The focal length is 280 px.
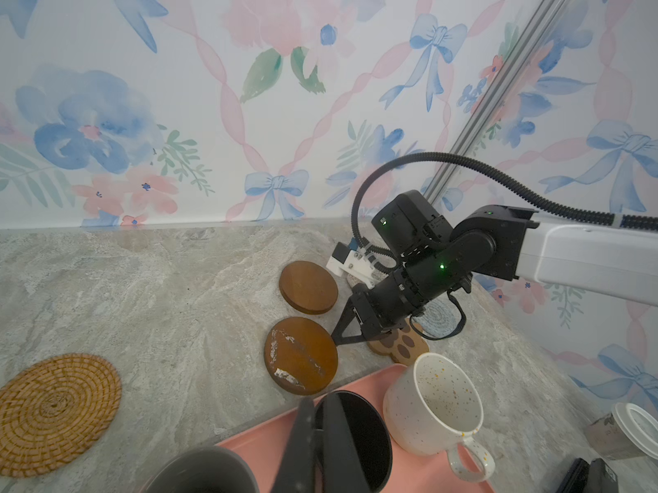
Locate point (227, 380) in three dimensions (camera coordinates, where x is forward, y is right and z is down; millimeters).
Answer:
(336, -128, 157)

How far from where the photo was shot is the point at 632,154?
1.795 ft

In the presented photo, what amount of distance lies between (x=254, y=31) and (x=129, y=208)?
0.334 metres

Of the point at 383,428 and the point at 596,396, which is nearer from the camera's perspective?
the point at 383,428

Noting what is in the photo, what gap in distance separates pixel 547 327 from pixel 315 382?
0.603 metres

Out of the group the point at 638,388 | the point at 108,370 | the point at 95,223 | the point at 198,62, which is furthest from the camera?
the point at 638,388

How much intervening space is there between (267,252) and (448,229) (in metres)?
0.323

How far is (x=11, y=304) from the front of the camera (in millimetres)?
308

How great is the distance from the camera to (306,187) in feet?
2.064

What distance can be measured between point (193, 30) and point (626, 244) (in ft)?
1.706

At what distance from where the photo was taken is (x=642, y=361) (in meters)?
0.548

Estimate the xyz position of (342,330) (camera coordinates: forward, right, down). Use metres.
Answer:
(0.415, 0.019, 0.119)

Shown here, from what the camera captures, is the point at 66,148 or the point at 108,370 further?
the point at 66,148

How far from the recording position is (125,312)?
349 mm

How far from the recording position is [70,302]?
1.094ft

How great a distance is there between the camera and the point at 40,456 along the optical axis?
0.229 metres

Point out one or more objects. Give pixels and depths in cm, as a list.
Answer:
- tan rattan round (47, 414): 25.0 cm

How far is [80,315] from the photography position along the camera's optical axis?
32.7 cm
